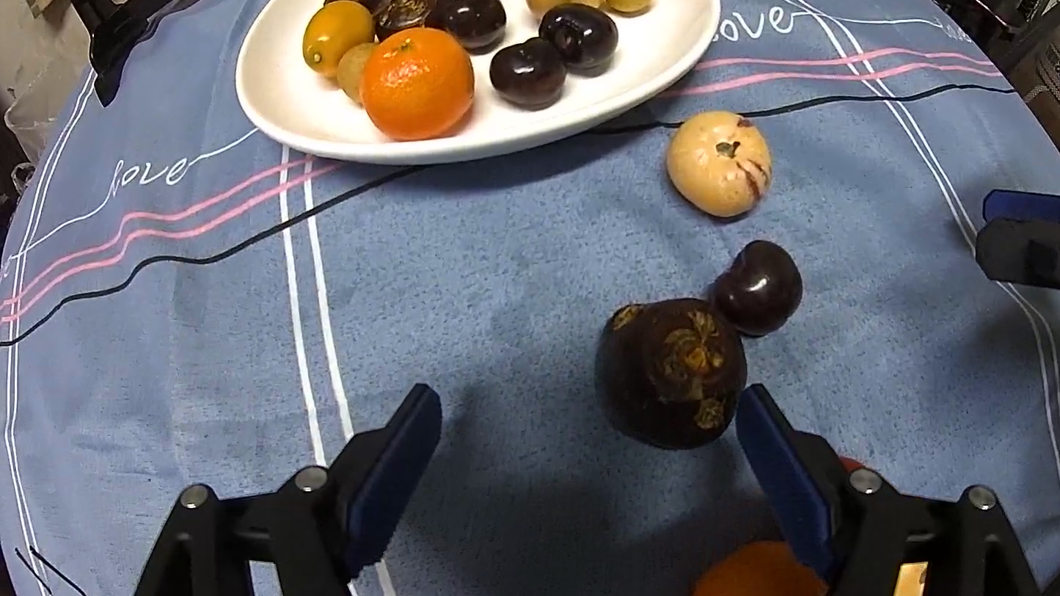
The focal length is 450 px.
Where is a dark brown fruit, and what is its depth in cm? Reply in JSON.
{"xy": [672, 375], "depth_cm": 12.1}
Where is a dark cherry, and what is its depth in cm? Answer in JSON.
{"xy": [760, 287], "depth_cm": 13.9}
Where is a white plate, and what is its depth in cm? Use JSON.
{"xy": [661, 45], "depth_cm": 19.7}
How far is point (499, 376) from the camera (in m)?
0.144
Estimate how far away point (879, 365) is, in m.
0.146
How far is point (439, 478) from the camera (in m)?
0.126
